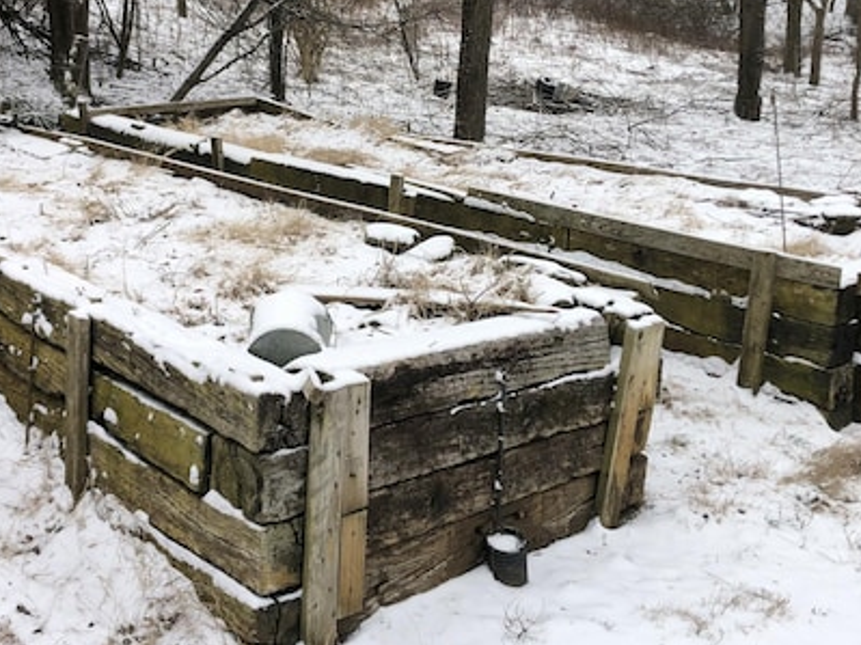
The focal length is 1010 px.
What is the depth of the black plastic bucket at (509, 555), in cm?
377.3
